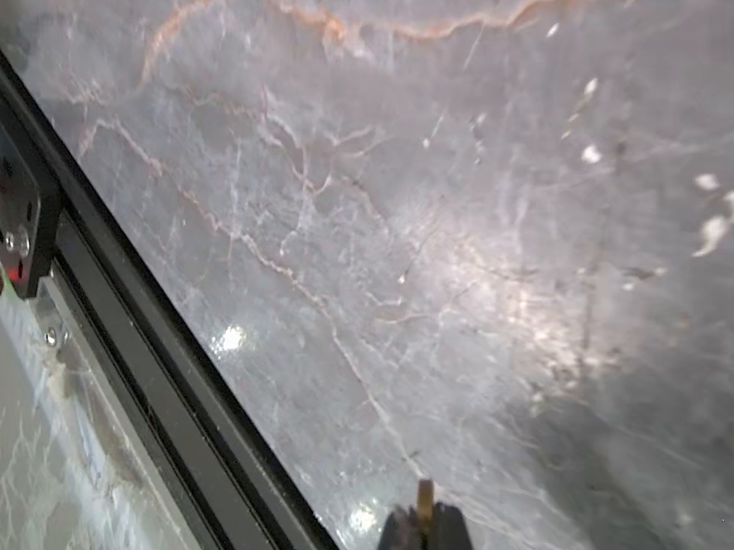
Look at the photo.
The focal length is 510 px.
### Let me check the distance from pixel [26, 315] to the dark grey marbled desk near [498, 189].
29.8 cm or so.

### What distance is the dark grey marbled desk near [498, 189] from the camera at?
Somewhere near 11.3 cm.

### At what distance from the camera does pixel [702, 199] appear?
Close to 8.6 cm.

### What is the depth separation between pixel [555, 263] and pixel [126, 330], the farther of the two?
Close to 13.3 cm.

